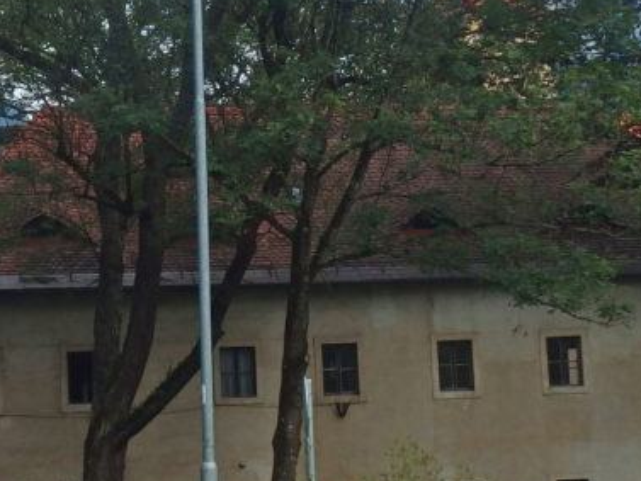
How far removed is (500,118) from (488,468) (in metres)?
11.7

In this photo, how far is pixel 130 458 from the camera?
2987cm

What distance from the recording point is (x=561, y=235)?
25.9m

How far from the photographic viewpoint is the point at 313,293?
3100 centimetres

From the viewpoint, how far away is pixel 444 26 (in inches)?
854

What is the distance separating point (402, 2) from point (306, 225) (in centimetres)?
364

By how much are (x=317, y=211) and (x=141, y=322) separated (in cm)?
491

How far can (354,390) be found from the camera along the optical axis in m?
30.7

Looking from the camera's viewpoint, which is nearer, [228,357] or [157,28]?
[157,28]

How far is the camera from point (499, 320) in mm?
31027

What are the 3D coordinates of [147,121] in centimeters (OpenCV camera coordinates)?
(-238, -163, 2112)

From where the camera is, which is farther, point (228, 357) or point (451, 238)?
point (228, 357)

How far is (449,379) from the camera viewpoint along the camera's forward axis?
3097cm

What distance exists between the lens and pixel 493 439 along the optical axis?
101 ft

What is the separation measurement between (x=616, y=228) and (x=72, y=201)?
1029 centimetres

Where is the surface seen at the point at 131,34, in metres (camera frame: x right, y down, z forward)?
(-2.71, -2.95, 22.01)

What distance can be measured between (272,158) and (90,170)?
14.1 ft

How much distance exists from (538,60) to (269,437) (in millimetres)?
11410

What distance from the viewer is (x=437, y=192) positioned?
2318 centimetres

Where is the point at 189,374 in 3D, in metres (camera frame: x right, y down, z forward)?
(-2.16, 2.21, 25.73)
